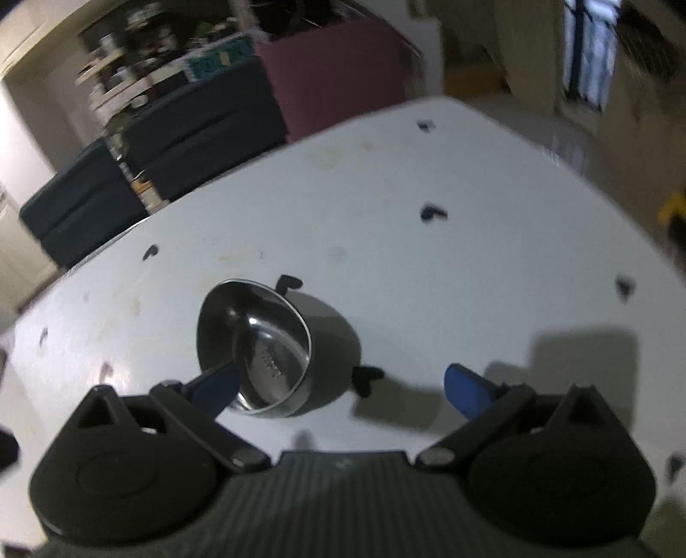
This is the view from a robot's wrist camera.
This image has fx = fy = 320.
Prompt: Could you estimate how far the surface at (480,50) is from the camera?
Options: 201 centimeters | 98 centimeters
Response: 201 centimeters

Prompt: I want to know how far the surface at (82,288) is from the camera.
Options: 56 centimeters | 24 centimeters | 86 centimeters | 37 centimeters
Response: 37 centimeters

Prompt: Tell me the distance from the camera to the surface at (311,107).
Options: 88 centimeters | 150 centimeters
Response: 150 centimeters

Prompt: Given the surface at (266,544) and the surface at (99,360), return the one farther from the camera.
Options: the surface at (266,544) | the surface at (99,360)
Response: the surface at (99,360)

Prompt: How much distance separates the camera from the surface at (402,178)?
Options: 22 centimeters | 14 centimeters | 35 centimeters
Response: 35 centimeters

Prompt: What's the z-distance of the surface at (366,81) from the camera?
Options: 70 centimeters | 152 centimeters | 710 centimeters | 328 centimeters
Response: 152 centimeters

